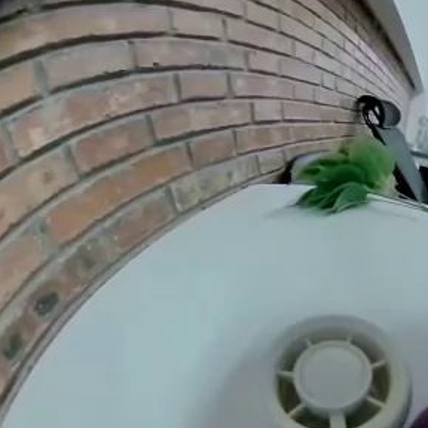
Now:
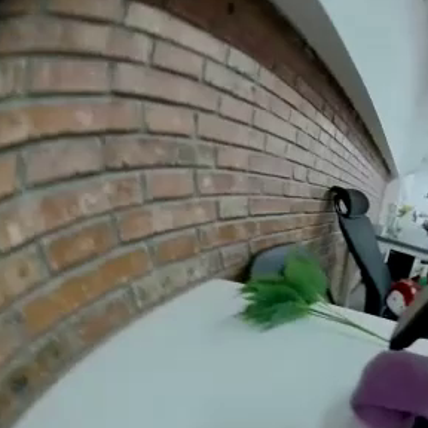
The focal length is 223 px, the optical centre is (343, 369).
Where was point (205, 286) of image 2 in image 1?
[244, 191]
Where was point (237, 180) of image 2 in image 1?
[269, 84]
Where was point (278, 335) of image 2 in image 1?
[344, 218]
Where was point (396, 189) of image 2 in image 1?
[421, 104]
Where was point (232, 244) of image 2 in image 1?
[268, 149]
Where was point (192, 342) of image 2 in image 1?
[249, 229]
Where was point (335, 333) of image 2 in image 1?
[404, 218]
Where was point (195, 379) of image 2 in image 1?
[264, 256]
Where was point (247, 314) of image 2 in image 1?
[302, 203]
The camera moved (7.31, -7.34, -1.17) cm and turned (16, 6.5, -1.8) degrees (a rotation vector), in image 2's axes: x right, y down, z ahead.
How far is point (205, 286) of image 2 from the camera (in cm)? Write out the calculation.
Match in image 1: (244, 191)
Lens distortion: too large to triangulate
Depth by eye ≈ 43.5 cm
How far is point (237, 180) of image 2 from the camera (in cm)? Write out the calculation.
Match in image 1: (269, 84)
Lens distortion: too large to triangulate
Depth by eye ≈ 40.4 cm
